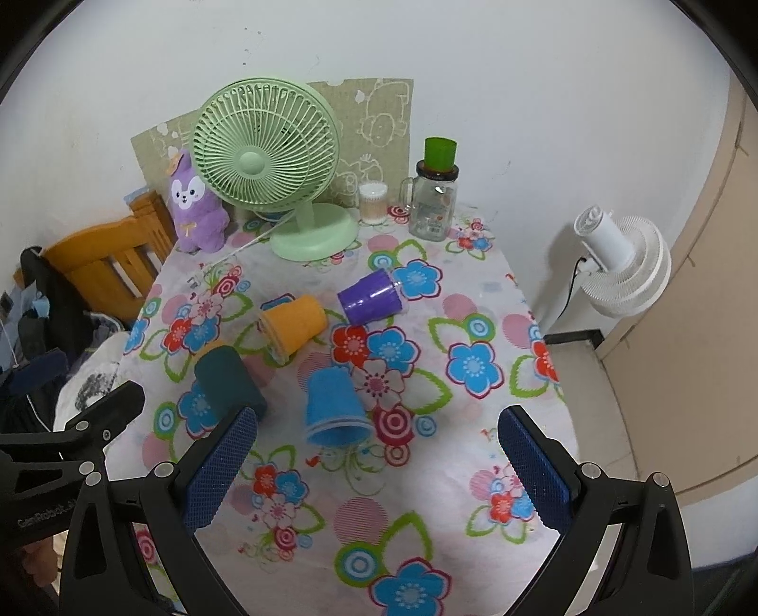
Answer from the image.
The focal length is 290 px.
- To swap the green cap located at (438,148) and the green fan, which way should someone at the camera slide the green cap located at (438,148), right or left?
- left
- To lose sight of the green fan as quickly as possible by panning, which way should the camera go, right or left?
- right
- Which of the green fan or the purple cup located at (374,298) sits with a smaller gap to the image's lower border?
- the purple cup
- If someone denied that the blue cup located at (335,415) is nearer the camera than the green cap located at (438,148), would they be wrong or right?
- wrong
